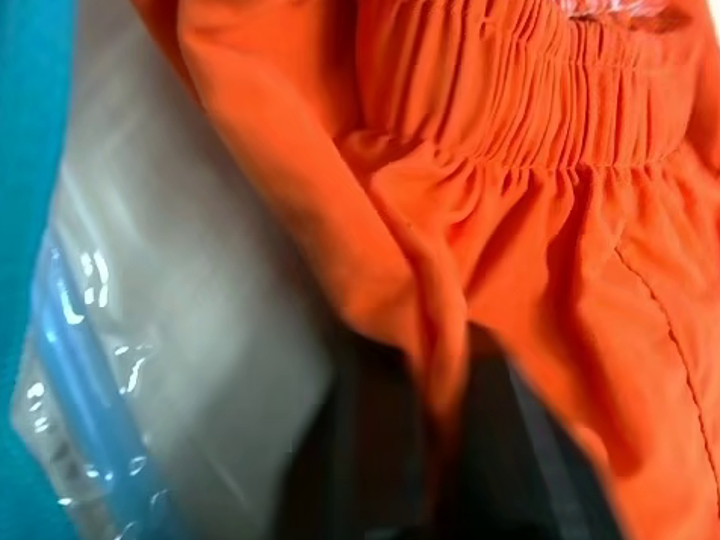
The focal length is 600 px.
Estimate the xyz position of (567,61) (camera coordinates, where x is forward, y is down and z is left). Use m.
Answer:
(0.117, -0.041, -0.041)

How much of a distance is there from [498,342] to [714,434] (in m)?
0.08

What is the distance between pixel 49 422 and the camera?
7.3 cm

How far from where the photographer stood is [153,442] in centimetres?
7.8

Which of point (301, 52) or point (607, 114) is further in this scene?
point (607, 114)

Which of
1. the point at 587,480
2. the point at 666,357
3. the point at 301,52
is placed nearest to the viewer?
the point at 587,480

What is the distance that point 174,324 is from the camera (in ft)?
0.27

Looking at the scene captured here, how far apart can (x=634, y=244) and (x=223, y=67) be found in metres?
0.09

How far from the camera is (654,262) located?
0.13 m

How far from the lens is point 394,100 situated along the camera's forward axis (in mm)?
94

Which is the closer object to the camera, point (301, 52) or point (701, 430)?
point (301, 52)

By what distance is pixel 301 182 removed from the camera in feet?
0.25

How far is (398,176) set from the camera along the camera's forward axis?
91mm

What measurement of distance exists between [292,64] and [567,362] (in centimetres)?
6.8

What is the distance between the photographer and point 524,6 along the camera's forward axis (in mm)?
105

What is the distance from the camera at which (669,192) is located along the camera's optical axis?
0.14 metres

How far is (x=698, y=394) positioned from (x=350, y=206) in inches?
3.74

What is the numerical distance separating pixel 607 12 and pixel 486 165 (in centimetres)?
6.6

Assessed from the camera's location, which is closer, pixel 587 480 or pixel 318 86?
pixel 587 480

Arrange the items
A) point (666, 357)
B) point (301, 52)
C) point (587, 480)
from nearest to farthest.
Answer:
point (587, 480)
point (301, 52)
point (666, 357)

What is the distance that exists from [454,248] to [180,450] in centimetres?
5.1

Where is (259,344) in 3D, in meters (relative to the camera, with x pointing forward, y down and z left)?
(0.081, 0.010, 0.013)

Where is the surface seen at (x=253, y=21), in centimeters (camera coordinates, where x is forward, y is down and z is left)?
(7.8, -3.2, 1.4)
